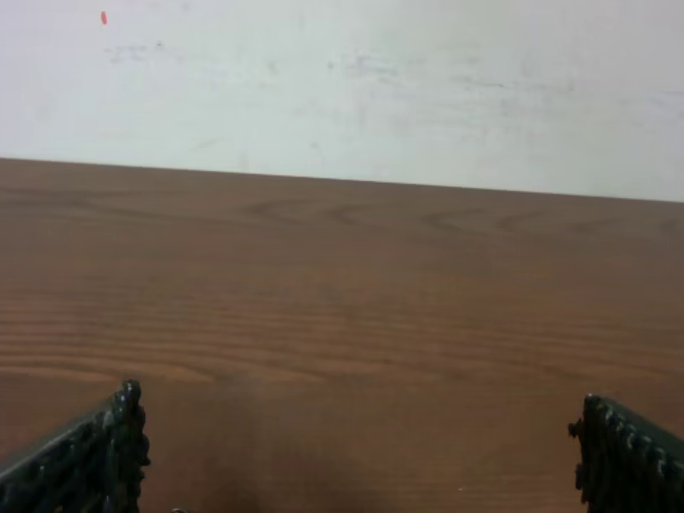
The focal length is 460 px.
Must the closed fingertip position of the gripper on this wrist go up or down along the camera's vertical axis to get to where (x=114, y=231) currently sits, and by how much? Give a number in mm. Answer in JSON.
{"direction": "up", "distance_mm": 58}

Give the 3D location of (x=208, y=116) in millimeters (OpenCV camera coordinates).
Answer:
(-159, -169, 567)

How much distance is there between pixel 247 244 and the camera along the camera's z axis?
46.1cm

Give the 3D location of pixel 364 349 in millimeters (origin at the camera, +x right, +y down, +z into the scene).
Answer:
(17, 70, 348)

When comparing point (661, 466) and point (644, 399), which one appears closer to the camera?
point (661, 466)

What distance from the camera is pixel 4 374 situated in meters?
0.30

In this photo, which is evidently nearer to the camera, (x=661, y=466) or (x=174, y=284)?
(x=661, y=466)

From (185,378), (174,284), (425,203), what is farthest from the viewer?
(425,203)

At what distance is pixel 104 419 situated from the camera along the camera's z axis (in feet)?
0.28

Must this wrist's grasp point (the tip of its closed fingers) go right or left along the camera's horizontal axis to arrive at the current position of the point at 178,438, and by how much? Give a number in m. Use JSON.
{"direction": "left", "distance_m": 0.100}

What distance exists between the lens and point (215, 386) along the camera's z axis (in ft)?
1.01

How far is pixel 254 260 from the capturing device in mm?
440

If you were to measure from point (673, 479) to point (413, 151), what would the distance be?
57.1 centimetres

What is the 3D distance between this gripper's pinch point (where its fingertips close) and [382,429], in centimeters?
21.0

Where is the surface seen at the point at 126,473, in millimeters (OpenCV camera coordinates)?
(-41, 42, 92)

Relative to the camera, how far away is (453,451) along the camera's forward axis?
0.28 metres

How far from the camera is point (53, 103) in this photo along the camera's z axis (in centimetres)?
55.0

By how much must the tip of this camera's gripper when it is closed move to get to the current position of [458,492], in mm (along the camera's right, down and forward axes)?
(60, 100, 162)

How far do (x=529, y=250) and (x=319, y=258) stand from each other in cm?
23.8

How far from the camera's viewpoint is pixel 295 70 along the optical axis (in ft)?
1.79

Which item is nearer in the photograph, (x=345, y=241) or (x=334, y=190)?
(x=345, y=241)

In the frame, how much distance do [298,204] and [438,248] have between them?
0.562 feet

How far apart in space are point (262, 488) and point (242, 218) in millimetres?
309

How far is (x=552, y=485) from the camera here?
0.864 feet

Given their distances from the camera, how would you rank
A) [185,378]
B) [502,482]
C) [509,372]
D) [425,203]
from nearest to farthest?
[502,482] → [185,378] → [509,372] → [425,203]

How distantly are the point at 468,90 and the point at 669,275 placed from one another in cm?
31.9

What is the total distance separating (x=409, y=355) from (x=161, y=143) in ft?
1.36
